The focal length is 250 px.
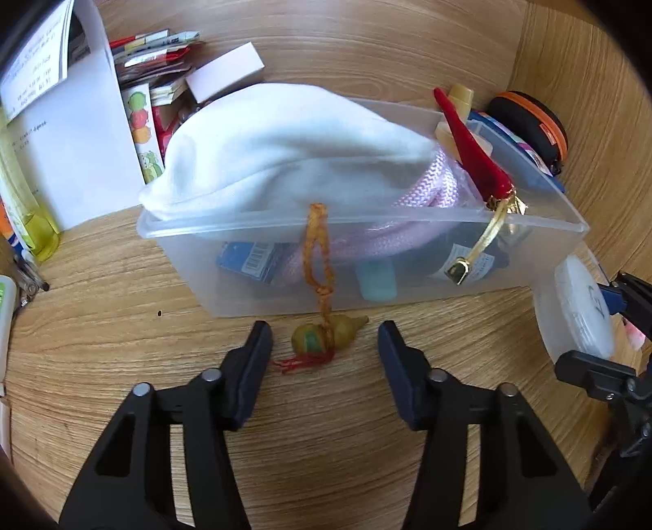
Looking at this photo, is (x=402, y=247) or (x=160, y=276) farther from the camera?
(x=160, y=276)

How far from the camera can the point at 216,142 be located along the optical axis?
0.066 metres

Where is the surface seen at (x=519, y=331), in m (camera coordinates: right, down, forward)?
(0.140, 0.049, 0.137)

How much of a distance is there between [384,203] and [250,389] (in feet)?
0.262

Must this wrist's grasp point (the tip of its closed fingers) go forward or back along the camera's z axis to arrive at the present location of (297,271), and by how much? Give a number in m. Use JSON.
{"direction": "back", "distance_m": 0.027}

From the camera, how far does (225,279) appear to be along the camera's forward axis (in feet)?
0.332

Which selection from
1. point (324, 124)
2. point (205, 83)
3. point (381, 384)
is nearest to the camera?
point (324, 124)

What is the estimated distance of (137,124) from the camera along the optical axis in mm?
140

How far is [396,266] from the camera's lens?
0.111 meters

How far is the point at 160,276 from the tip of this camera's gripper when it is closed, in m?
0.115

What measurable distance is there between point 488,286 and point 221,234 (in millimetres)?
168

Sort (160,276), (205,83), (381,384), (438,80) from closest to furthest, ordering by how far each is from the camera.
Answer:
(381,384) < (160,276) < (205,83) < (438,80)

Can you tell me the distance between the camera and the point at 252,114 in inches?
2.41

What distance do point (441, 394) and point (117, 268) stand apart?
0.692 feet

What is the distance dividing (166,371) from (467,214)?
162 mm

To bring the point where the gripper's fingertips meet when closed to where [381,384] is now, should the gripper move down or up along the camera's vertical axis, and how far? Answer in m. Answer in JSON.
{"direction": "down", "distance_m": 0.026}

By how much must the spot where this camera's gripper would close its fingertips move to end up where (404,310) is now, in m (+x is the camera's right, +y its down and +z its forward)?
(0.047, -0.007, 0.014)

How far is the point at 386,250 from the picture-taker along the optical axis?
0.098m

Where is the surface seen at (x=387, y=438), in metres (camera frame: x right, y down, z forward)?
(0.029, 0.084, 0.097)

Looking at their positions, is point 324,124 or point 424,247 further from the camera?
point 424,247

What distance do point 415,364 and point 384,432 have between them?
0.046m

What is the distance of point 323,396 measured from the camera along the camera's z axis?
0.360ft

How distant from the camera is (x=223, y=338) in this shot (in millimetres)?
123

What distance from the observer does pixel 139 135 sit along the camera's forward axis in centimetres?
14.8

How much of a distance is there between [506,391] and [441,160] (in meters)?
0.097

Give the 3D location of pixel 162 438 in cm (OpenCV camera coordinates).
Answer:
(-5.3, 5.6, 5.3)

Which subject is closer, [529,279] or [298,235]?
[298,235]
